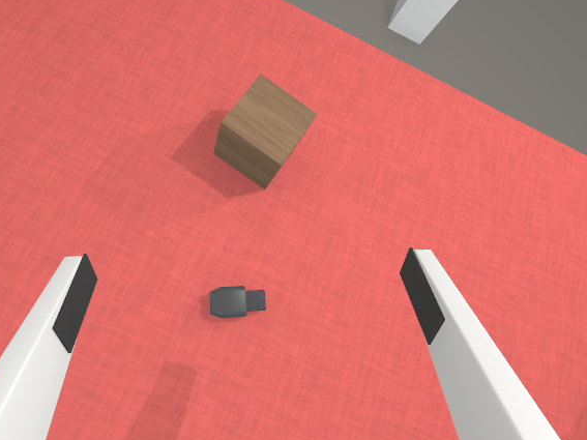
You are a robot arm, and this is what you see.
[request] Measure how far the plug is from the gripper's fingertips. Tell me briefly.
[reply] Around 96 mm to the plug.
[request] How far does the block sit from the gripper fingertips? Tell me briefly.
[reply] 109 mm away.
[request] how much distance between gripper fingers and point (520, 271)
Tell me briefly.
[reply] Around 245 mm, I'd say.
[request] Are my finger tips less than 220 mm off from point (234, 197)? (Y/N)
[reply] Y.
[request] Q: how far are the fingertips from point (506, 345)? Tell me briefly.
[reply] Close to 227 mm.
